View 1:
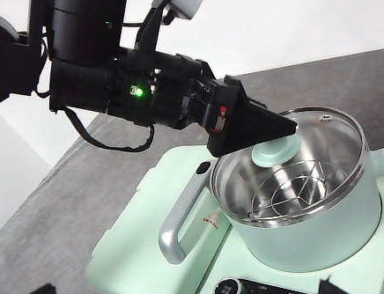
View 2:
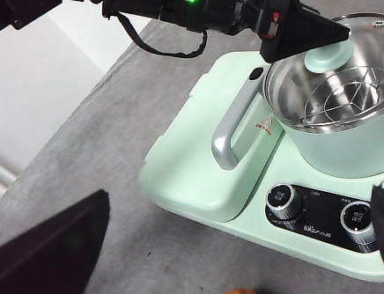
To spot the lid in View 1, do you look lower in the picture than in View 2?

yes

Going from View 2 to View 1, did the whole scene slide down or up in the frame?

down

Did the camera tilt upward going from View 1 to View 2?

no

